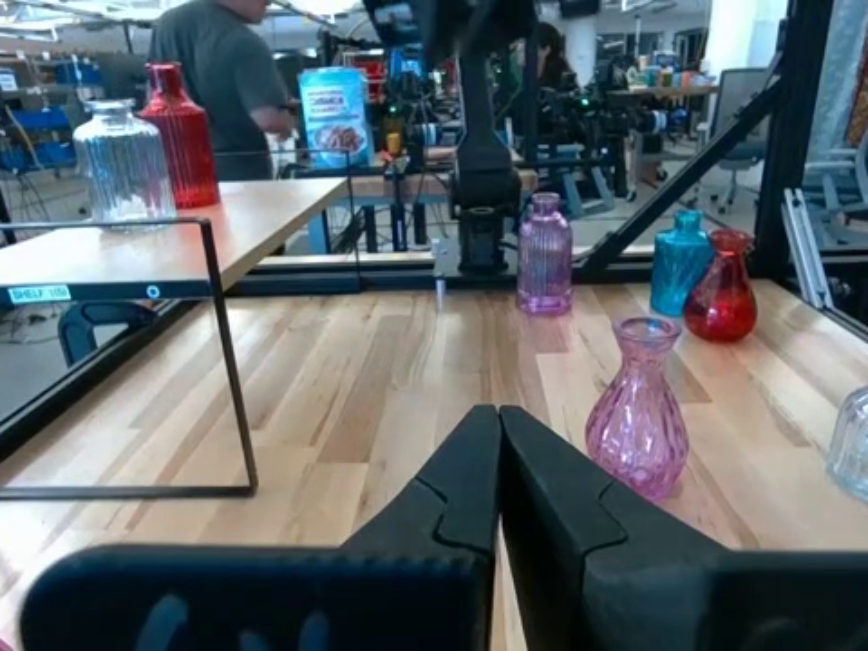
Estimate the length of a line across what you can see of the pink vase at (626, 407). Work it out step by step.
True size ≈ 4.7 cm
Opposite edges: (595, 407), (677, 407)
Apparent size = 677 − 595 = 82 px
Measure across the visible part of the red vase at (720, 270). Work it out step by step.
True size ≈ 10.9 cm
Opposite edges: (720, 230), (720, 340)
Apparent size = 340 − 230 = 110 px
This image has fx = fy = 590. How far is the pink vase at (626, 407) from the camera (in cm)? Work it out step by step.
Distance from the camera = focal length × true size ÷ apparent size = 590 × 4.7 ÷ 82 = 33.8 cm
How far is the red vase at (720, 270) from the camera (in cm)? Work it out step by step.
Distance from the camera = focal length × true size ÷ apparent size = 590 × 10.9 ÷ 110 = 58.5 cm
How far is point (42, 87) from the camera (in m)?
3.817
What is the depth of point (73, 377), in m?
0.527
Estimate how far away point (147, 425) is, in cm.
47.3
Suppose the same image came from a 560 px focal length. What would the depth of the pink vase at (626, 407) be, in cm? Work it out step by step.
Distance from the camera = focal length × true size ÷ apparent size = 560 × 4.7 ÷ 82 = 32.1 cm
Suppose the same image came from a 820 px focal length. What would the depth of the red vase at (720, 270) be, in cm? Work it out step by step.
Distance from the camera = focal length × true size ÷ apparent size = 820 × 10.9 ÷ 110 = 81.3 cm
